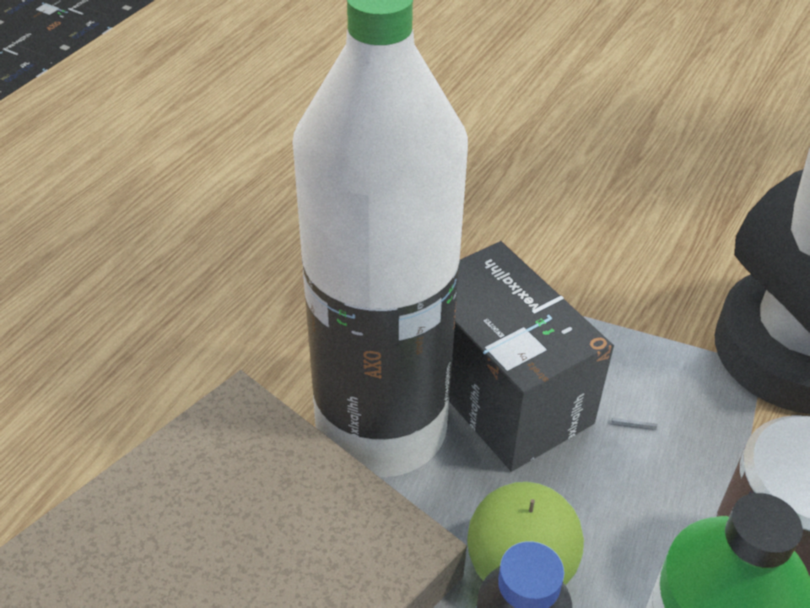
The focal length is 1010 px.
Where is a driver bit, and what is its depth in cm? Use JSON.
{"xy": [634, 423], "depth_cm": 67.1}
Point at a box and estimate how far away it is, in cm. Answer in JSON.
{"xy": [522, 358], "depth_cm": 60.8}
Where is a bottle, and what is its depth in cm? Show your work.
Location: (380, 242)
Endpoints: (300, 238), (460, 238)
Span in the image = 460 - 300 = 160 px
Physical span ~ 8.4 cm
Distance = focal length * physical span / span in the image = 1010 * 8.4 / 160 = 53.0 cm
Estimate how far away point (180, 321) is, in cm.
73.6
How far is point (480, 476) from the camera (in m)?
0.644
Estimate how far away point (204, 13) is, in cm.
103.8
